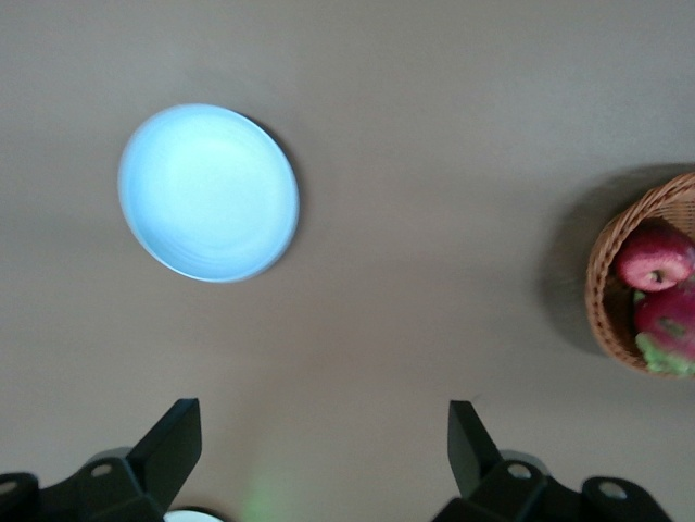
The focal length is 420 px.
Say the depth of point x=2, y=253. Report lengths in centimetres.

It's 52.4 centimetres away.

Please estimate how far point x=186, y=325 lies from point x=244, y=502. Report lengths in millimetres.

Around 305 millimetres, point to point.

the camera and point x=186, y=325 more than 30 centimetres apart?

Yes.

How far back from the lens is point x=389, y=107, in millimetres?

Roughly 465 millimetres from the viewpoint.

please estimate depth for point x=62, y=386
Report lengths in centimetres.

Roughly 58.3 centimetres.

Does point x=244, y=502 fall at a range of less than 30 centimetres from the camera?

No.

